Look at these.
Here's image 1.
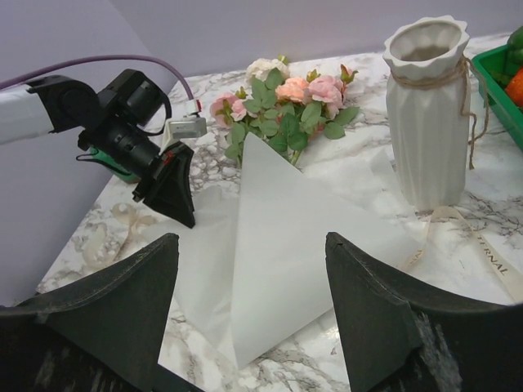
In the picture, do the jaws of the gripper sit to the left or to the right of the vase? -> left
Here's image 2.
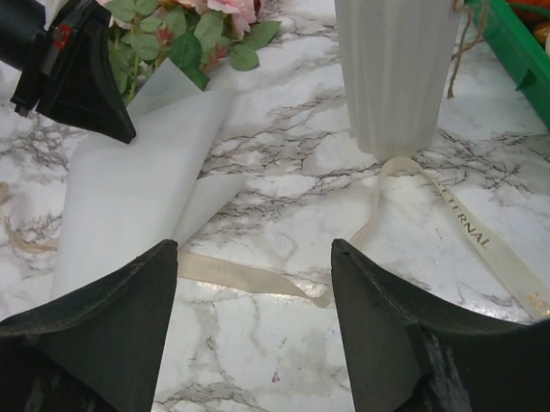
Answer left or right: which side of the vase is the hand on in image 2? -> left
